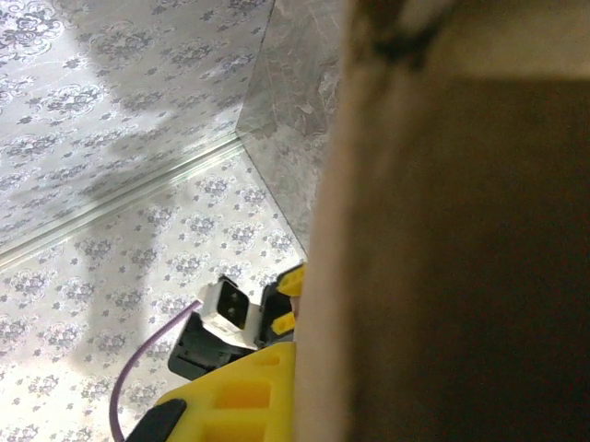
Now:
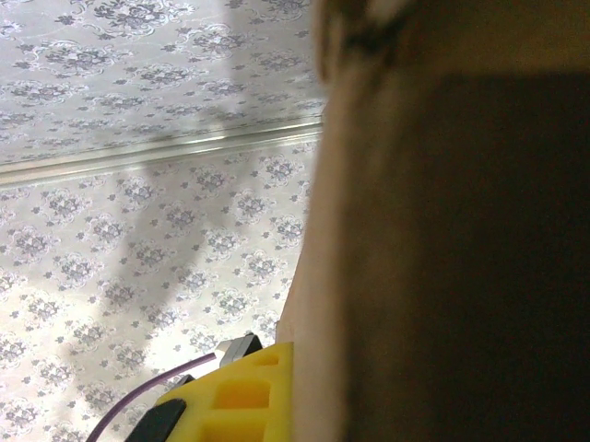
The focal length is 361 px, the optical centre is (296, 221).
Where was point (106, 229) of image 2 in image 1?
[79, 291]
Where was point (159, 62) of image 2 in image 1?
[98, 129]
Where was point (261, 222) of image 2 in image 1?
[216, 236]
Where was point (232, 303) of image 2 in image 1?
hidden
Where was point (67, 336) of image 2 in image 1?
[76, 400]
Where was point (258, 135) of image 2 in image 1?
[188, 165]
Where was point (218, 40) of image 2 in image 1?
[142, 100]
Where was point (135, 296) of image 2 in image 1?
[128, 339]
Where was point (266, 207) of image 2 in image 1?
[216, 222]
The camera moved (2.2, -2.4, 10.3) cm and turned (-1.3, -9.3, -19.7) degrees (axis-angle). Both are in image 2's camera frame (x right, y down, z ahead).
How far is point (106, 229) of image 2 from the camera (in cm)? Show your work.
Same point in image 1: (79, 291)
Lens distortion: small
Corrected for the turn = (79, 291) rotated by (1.3, 9.3, 19.7) degrees = (143, 216)
Disparity in x = 143 − 106 = 37 px
Pixels from centre = 143 − 296 = -153 px
Depth = (focal length × move right − pixels from centre × move ahead) / disparity = (361 × 2.2 − (-153) × 10.3) / 37 = (794.2 − (-1575.9)) / 37 = 2370.1 / 37 = 64.1 cm
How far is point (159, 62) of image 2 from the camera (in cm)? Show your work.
Same point in image 1: (98, 129)
Lens distortion: small
Corrected for the turn = (98, 129) rotated by (1.3, 9.3, 19.7) degrees = (207, 78)
Disparity in x = 207 − 159 = 48 px
Pixels from centre = 207 − 296 = -89 px
Depth = (focal length × move right − pixels from centre × move ahead) / disparity = (361 × 2.2 − (-89) × 10.3) / 48 = (794.2 − (-916.7)) / 48 = 1710.9 / 48 = 35.6 cm
